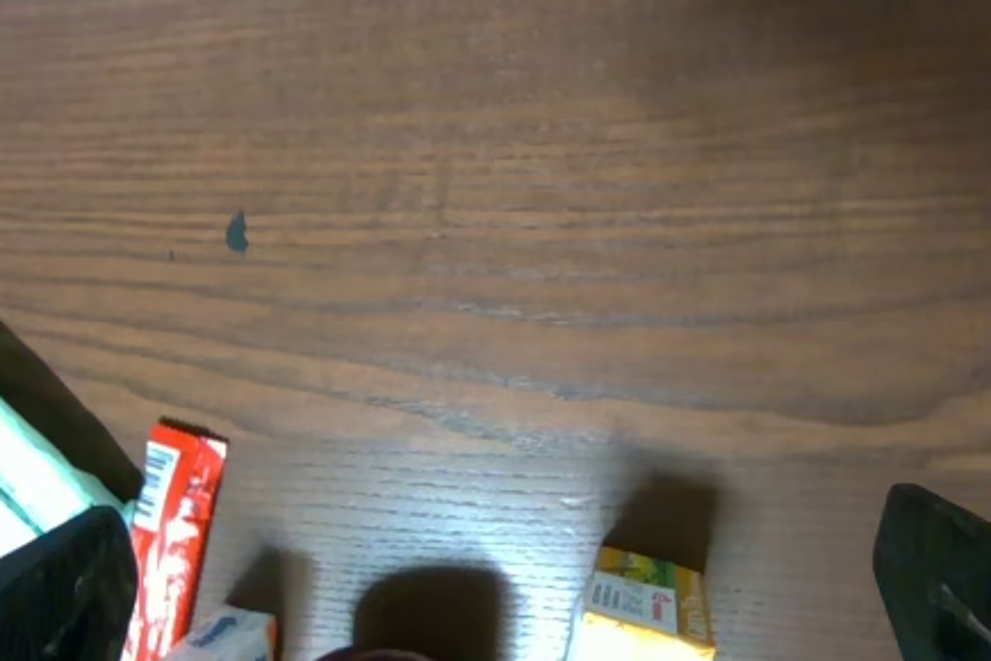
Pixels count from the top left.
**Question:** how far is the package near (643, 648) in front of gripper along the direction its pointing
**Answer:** 76 mm

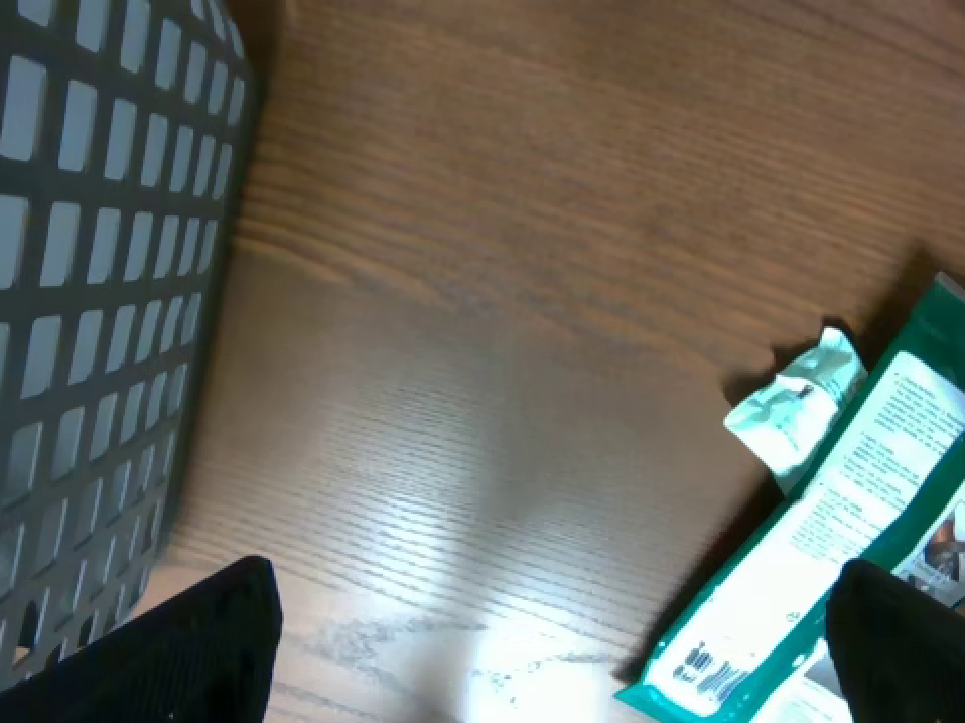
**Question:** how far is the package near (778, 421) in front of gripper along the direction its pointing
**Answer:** 235 mm

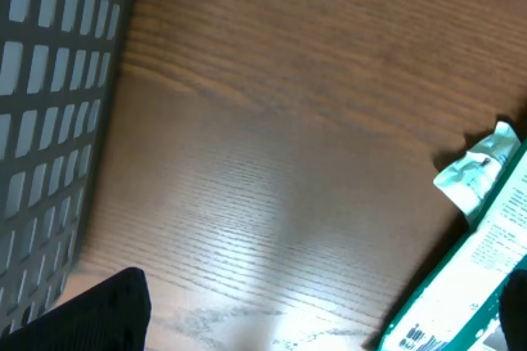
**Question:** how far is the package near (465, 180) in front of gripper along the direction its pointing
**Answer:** 236 mm

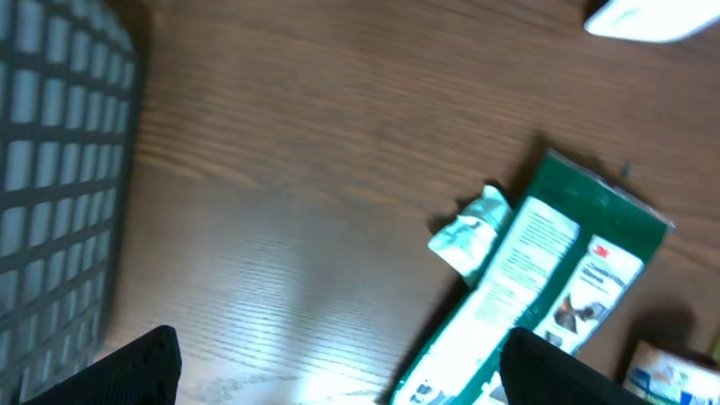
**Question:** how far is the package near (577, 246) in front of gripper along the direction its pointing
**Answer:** 220 mm

